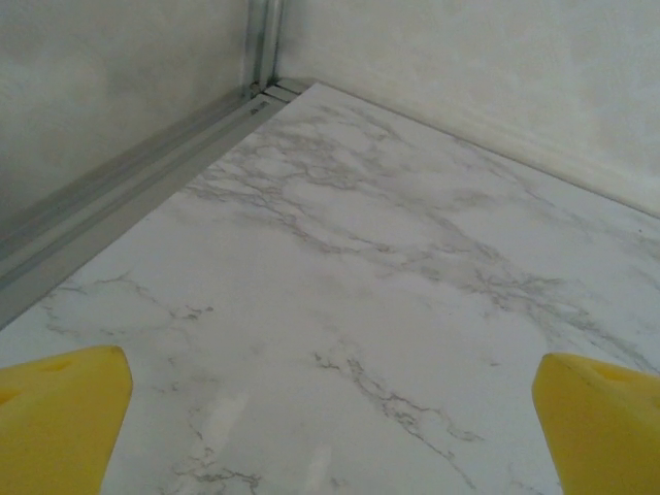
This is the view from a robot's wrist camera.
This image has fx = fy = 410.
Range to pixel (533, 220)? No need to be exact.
37 cm.
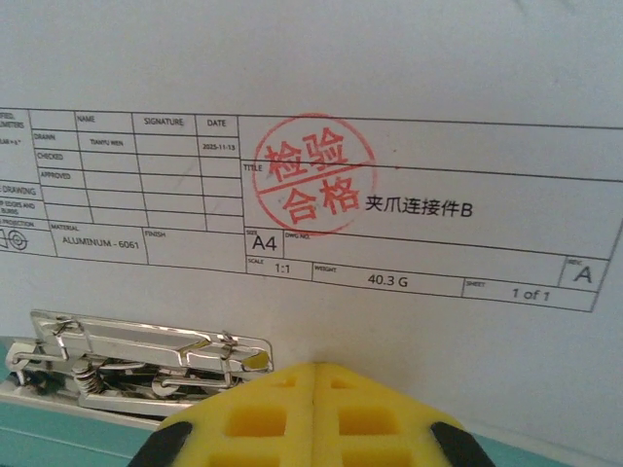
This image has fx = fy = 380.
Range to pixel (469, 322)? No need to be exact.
8 cm.
